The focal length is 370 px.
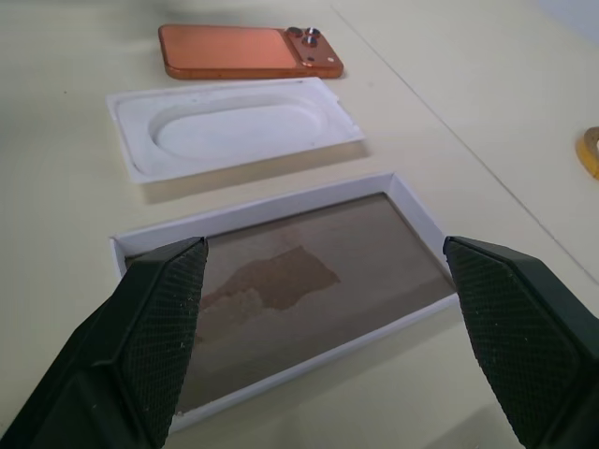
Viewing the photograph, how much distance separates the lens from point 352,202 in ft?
0.829

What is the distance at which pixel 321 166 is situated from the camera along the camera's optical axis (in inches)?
10.77

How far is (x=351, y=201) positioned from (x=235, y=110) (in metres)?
0.125

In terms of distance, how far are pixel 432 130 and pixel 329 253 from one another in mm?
187

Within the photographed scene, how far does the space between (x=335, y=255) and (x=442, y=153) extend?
160 mm

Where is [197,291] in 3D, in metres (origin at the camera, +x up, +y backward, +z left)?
(-0.017, -0.094, 0.025)

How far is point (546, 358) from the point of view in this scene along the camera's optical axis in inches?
2.49

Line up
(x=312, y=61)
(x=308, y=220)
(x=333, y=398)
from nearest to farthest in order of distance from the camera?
(x=333, y=398)
(x=308, y=220)
(x=312, y=61)

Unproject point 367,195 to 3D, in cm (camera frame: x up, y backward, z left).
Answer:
(2.0, -26.1, -5.1)

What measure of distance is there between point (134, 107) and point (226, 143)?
74 mm

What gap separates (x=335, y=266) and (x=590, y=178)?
0.284 m

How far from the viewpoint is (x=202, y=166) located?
24.6cm

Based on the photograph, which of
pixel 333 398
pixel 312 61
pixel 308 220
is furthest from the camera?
pixel 312 61

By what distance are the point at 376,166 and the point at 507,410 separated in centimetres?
22.8

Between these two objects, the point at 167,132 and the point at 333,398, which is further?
the point at 167,132

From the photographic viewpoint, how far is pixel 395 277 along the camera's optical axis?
0.699 feet

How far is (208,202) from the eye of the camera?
0.230 m

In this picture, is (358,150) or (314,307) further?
(358,150)

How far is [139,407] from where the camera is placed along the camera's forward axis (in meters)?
0.061

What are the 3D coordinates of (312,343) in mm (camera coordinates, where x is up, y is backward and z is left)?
(-57, -174, -8)

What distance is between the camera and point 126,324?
0.198ft

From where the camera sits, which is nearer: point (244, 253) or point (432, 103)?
point (244, 253)

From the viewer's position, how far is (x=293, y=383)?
0.160 meters
